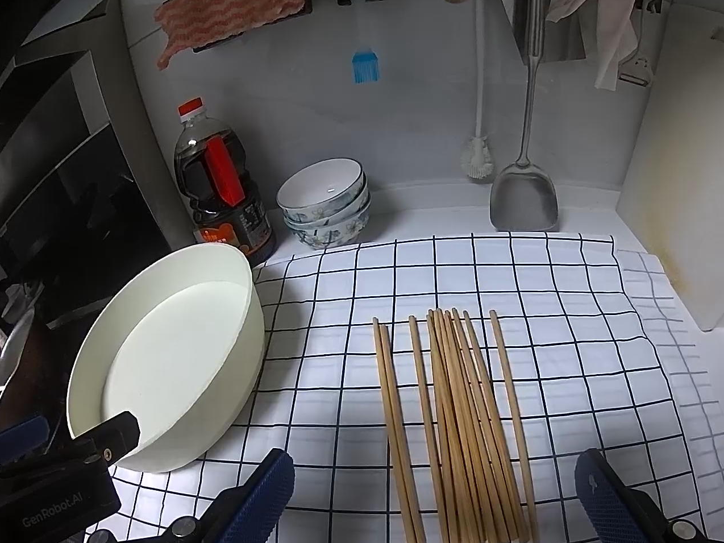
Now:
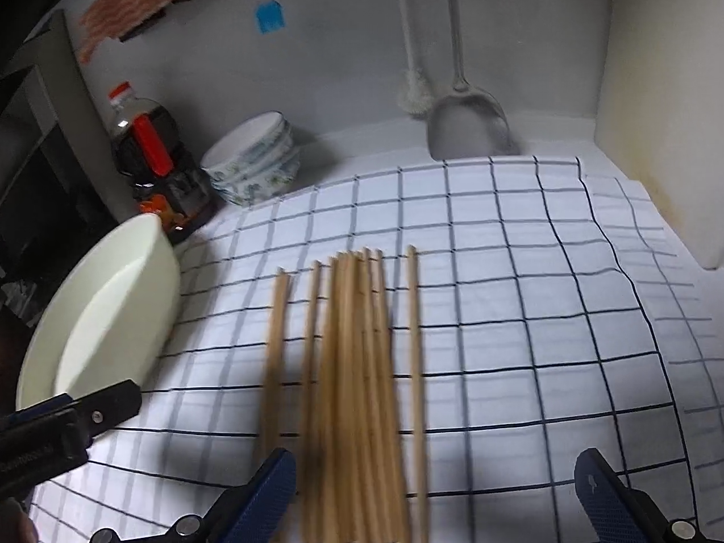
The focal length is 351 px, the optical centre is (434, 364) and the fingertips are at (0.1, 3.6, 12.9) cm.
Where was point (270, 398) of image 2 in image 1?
[395, 436]
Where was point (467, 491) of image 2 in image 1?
[560, 501]
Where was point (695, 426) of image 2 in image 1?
[697, 450]
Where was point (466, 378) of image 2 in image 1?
[549, 420]
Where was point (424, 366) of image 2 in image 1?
[519, 411]
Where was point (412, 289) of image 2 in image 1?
[500, 348]
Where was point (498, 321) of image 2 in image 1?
[566, 377]
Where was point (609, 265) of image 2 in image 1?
[638, 333]
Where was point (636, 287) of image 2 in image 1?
[656, 350]
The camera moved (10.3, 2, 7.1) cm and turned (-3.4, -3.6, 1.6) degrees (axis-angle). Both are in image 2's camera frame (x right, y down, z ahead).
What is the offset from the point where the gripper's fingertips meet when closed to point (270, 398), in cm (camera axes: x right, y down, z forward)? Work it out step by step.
Same point in image 1: (395, 436)
Lens distortion: too large to triangulate
Depth ≈ 23.3 cm
Right of the camera ≈ -11.9 cm
Down from the camera ≈ 2.5 cm
From the fingertips = (right, down, depth) − fingertips = (-11.9, 2.5, 23.3) − (0.1, 3.6, 12.9) = (-12.0, -1.1, 10.4) cm
Is that point where the fingertips would close? no
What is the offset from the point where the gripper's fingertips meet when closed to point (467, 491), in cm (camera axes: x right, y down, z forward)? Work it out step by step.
Same point in image 1: (560, 501)
Lens distortion: too large to triangulate
Depth ≈ 19.0 cm
Right of the camera ≈ 1.9 cm
Down from the camera ≈ 7.2 cm
From the fingertips = (right, down, depth) − fingertips = (1.9, 7.2, 19.0) − (0.1, 3.6, 12.9) = (1.8, 3.6, 6.1) cm
Is that point where the fingertips would close? no
